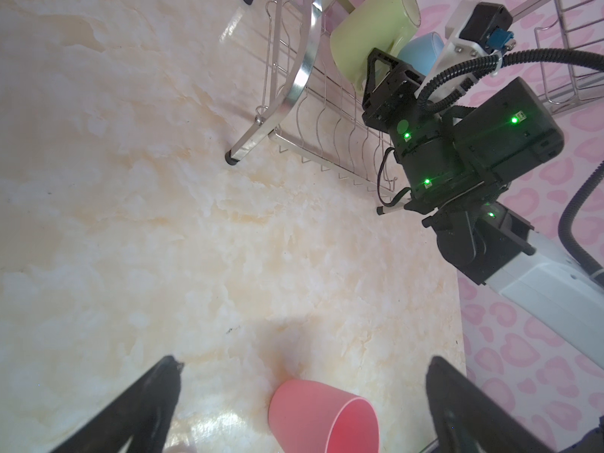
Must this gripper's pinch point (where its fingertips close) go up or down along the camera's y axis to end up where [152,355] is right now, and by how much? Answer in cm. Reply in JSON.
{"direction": "down", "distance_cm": 5.7}

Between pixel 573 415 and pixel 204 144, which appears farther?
pixel 573 415

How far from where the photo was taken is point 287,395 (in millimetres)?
282

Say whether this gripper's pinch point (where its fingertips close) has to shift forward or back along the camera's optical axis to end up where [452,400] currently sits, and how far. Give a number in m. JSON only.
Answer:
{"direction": "back", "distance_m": 0.017}

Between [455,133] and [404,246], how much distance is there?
0.333 meters

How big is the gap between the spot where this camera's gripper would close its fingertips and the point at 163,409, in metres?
0.046

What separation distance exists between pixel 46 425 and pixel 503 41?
0.459m

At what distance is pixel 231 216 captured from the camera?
0.966 feet

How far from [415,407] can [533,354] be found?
384mm

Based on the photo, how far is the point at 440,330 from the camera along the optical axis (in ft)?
1.961

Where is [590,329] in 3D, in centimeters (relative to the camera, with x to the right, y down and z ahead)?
(24.4, 8.2, 21.6)

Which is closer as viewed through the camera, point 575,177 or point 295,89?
point 295,89

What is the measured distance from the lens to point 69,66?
216mm

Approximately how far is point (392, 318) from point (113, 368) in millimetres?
426

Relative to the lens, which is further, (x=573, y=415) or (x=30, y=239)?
(x=573, y=415)

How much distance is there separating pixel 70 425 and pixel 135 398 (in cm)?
19.3

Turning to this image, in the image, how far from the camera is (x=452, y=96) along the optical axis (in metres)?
0.251

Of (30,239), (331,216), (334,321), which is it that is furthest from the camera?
(331,216)

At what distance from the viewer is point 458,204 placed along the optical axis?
249 mm

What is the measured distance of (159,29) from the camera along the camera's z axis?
0.271m

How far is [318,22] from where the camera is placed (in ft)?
0.654

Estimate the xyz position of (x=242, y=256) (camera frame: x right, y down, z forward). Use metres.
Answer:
(-0.070, 0.033, 0.296)

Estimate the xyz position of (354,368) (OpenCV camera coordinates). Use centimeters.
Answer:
(8.1, 20.5, 39.2)

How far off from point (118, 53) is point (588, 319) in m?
0.478

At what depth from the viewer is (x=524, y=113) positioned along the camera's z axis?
203 mm

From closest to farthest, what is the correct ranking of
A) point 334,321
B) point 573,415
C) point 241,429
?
1. point 241,429
2. point 334,321
3. point 573,415

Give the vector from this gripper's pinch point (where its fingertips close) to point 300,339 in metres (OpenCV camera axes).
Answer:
(-0.001, 0.088, 0.239)
